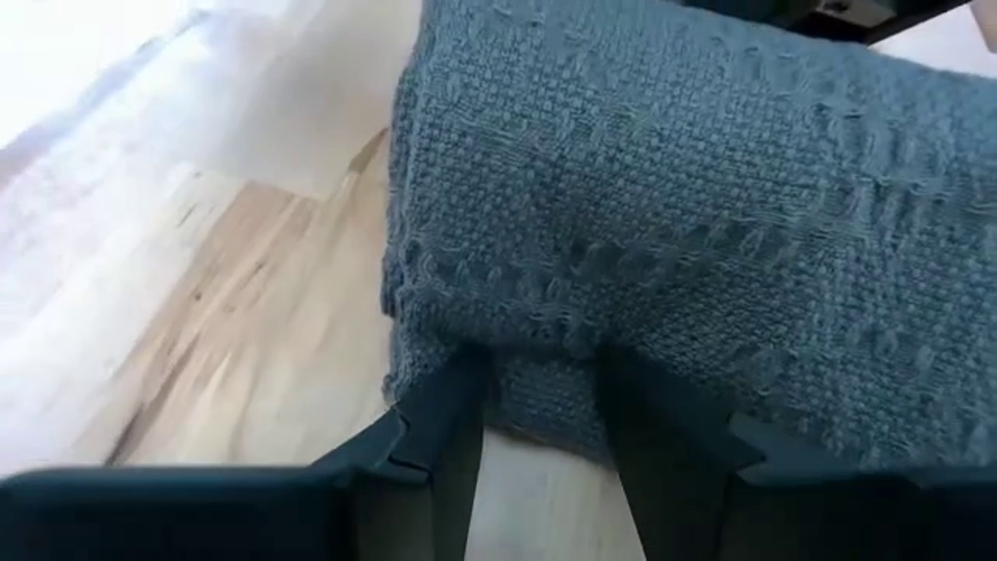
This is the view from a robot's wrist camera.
The textured weave at [694, 184] lies to the gripper's right.
In the camera picture, the vertical way to aim at the textured weave at [694, 184] is up.
